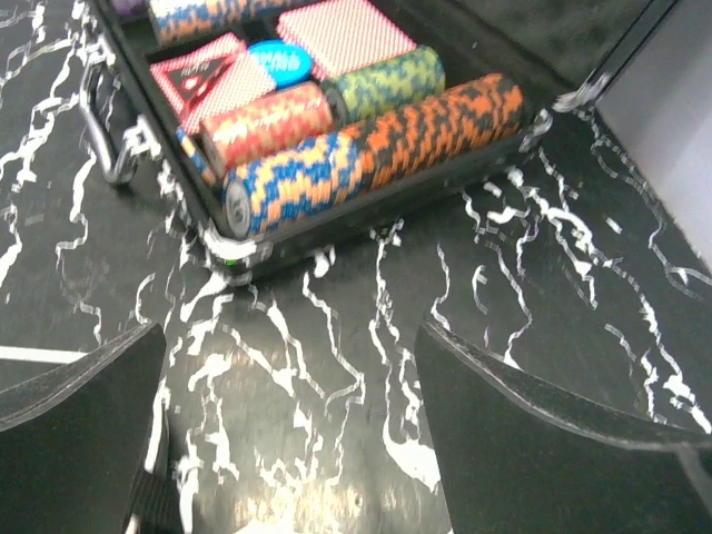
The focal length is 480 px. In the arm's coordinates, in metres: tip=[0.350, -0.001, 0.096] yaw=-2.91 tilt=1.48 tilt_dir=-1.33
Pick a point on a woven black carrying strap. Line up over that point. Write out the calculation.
Woven black carrying strap: at (152, 488)
Going straight down, the gripper lands at: (293, 420)
Offset right in the image: about -0.051 m
Offset up in the image: about -0.034 m
Image right, in the arm's axes = (cos(yaw), sin(yaw)) = (cos(-2.91), sin(-2.91)) = (-0.973, -0.230)
Image up, in the arm's axes = (-sin(yaw), cos(yaw)) = (0.230, -0.973)
Move = offset right * image right + offset up * image up = -0.051 * (-0.973, -0.230) + (-0.034) * (0.230, -0.973) = (0.042, 0.045) m
Target = tip + move = (0.350, -0.001) + (0.042, 0.045) = (0.392, 0.044) m
Distance to move = sqrt(0.042^2 + 0.045^2) = 0.062 m
Already lined up (within 0.02 m)? 0.062 >= 0.02, so no
